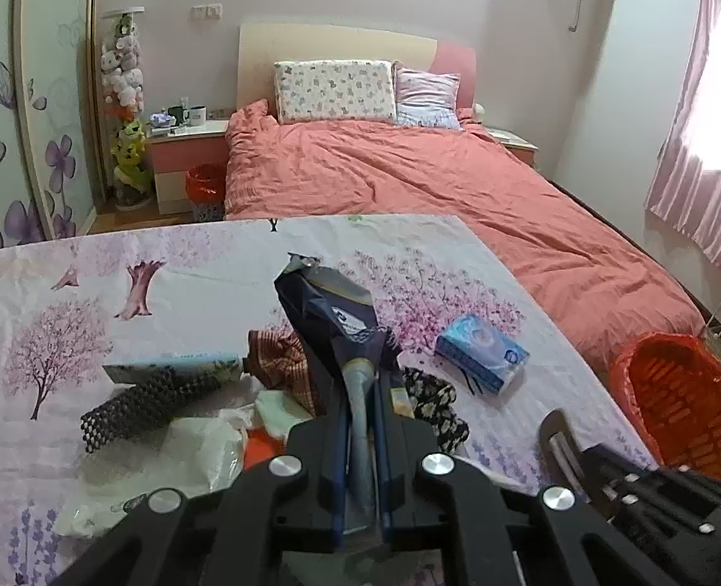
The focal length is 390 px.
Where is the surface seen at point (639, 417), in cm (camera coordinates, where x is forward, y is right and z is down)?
(29.1, 27.0, 12.0)

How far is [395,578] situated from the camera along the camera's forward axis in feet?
0.58

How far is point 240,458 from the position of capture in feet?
0.61

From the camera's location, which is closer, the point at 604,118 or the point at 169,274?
the point at 169,274

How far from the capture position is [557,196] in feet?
4.96

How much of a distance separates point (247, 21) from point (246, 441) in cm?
223.2

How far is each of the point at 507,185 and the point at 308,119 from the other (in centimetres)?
102.8

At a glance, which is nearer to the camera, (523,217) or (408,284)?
(408,284)

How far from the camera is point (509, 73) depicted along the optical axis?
2295 millimetres

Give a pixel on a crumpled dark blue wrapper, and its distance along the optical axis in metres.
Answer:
(330,322), 0.133 metres

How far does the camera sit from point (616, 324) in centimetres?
81.5

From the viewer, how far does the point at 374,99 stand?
1929mm

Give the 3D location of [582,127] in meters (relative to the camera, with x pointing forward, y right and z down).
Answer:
(2.573, 1.790, -1.340)

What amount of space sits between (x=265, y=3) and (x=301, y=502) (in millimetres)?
2320

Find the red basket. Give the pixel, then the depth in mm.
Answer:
(680,398), 411 mm

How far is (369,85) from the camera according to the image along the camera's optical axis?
1911mm

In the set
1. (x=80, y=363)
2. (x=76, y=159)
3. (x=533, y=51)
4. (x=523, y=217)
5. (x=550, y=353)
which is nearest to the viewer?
(x=80, y=363)

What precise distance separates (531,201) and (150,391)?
58.92 inches

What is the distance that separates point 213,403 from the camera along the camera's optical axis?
262mm
